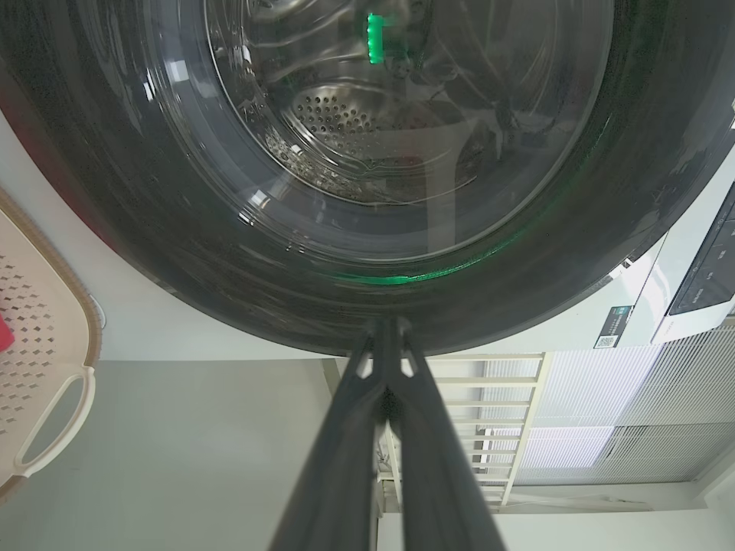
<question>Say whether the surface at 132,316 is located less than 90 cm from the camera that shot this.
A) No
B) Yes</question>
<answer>B</answer>
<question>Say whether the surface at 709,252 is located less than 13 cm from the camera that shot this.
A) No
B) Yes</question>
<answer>A</answer>
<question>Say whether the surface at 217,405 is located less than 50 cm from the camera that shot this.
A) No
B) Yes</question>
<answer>A</answer>
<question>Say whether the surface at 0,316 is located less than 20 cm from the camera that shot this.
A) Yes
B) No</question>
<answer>B</answer>
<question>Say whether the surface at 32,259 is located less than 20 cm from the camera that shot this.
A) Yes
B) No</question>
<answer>B</answer>
